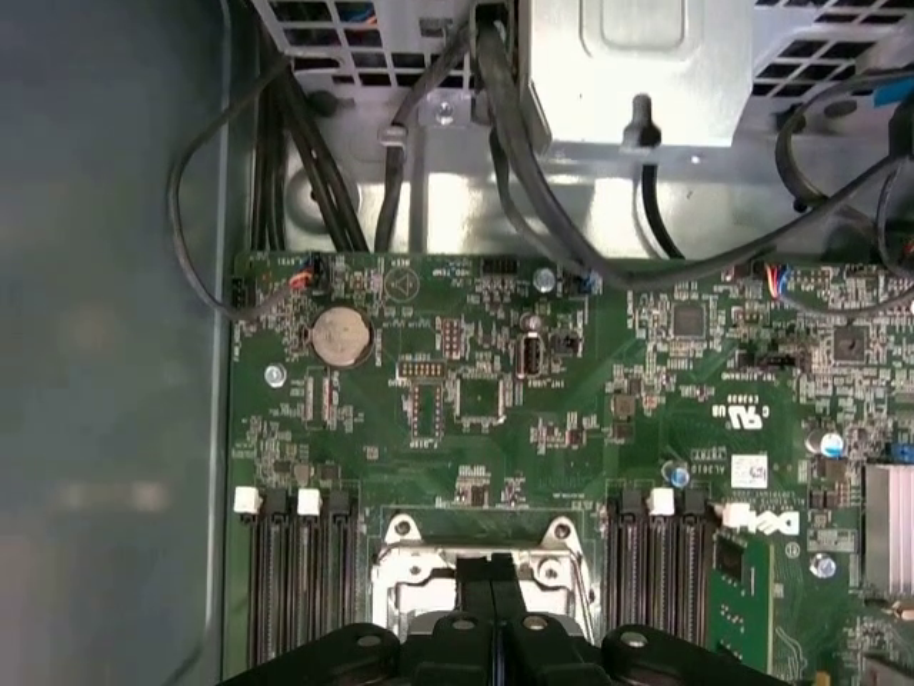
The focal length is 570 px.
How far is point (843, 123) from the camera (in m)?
0.218
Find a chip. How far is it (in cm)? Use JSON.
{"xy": [849, 336], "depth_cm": 20.1}
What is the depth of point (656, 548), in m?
0.195
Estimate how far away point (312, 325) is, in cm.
20.0
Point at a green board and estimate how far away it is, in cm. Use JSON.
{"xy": [487, 406], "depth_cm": 20.0}
